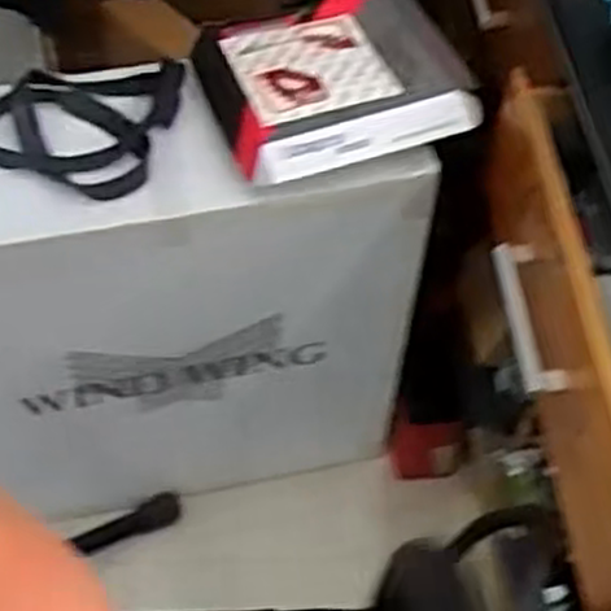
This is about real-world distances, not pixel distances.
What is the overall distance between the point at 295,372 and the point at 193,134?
0.432 metres

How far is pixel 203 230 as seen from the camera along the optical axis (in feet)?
3.896

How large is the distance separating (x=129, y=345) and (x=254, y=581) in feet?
1.629

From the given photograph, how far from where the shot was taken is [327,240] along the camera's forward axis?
1278 millimetres

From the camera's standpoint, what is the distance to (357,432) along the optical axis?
1.597 meters

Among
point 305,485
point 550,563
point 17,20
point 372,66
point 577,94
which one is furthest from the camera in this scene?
point 305,485

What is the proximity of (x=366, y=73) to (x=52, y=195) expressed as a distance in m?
0.399

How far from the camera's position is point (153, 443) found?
59.66 inches

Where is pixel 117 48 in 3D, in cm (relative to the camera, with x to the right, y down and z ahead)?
(-30.2, -41.3, 159.9)

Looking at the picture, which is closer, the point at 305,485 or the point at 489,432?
the point at 489,432

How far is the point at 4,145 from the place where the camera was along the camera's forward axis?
3.925 ft

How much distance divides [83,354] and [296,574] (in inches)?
21.25

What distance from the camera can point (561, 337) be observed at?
999 millimetres

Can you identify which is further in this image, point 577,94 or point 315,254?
point 315,254

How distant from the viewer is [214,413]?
4.953 ft

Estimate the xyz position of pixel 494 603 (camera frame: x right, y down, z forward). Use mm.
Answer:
(252, 400, 1381)

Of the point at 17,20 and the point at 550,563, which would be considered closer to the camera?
the point at 550,563

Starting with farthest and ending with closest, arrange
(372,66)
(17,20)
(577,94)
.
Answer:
(17,20) > (372,66) > (577,94)

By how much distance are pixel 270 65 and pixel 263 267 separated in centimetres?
25.2

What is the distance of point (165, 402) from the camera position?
147.3 centimetres

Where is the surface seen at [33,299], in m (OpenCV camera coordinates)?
(-0.337, -0.008, 1.230)

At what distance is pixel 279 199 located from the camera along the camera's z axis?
1180 mm

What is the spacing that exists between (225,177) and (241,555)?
2.420 feet
